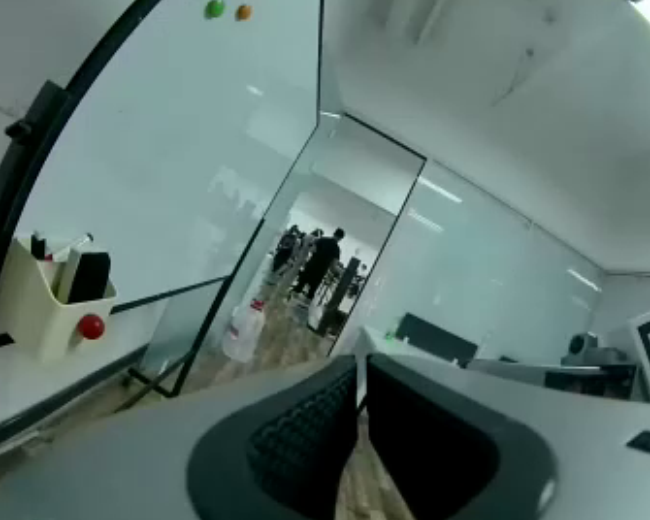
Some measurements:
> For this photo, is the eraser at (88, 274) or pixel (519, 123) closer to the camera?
eraser at (88, 274)
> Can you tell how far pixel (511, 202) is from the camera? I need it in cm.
229.8
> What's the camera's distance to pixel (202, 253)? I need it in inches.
35.5
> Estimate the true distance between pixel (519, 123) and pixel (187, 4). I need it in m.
3.002
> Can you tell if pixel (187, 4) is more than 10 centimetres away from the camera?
yes
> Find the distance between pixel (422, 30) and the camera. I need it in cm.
206.7
